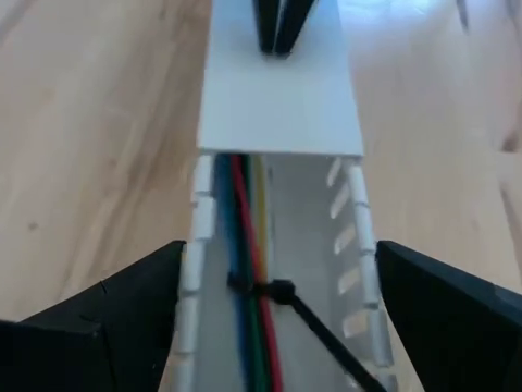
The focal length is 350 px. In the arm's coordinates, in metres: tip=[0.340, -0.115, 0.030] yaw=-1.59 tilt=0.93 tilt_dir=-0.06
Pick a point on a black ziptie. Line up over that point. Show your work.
Black ziptie: at (268, 291)
Going straight down, the gripper lands at: (265, 290)
Gap right in the picture ≈ 0.001 m
Gap up in the picture ≈ 0.000 m
Picture right, in the arm's axes = (cos(yaw), sin(yaw)) = (cos(-1.59), sin(-1.59)) = (-0.019, -1.000)
Picture up, in the arm's axes = (-sin(yaw), cos(yaw)) = (1.000, -0.019)
Move = gap right × picture right + gap up × picture up = 0.001 × (-0.019, -1.000) + 0.000 × (1.000, -0.019) = (0.000, -0.001) m
Goal = tip + move = (0.340, -0.115) + (0.000, -0.001) = (0.340, -0.116) m
Distance to move = √(0.000² + (-0.001)²) = 0.001 m
Lined up already (within 0.02 m)? 0.001 < 0.02, so yes
